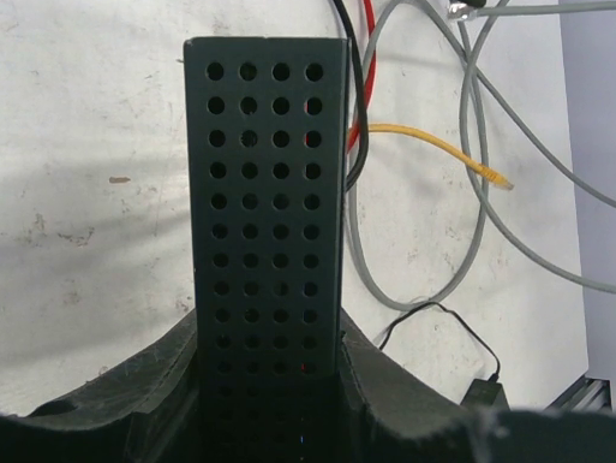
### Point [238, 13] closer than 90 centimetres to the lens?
Yes.

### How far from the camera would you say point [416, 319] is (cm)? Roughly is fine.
Roughly 50 centimetres.

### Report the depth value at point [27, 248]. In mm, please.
Roughly 263 millimetres from the viewpoint.

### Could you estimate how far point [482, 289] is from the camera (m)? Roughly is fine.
0.59 metres from the camera.

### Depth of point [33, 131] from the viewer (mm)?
I'd estimate 268 millimetres.

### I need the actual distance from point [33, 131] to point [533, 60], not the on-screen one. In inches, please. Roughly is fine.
Looks like 26 inches.

